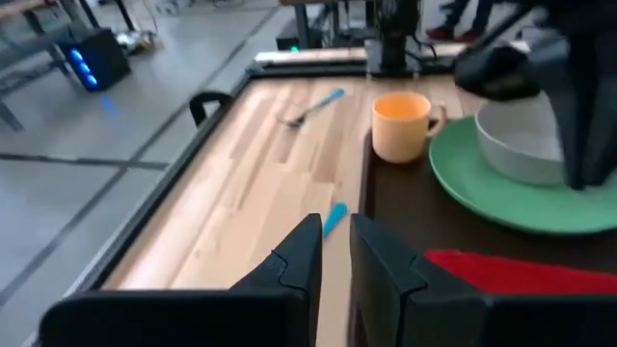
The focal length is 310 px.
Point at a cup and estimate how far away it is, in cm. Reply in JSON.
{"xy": [401, 107], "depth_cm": 50.3}
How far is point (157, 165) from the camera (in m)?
2.103
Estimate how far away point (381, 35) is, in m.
0.702
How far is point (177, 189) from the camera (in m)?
0.538
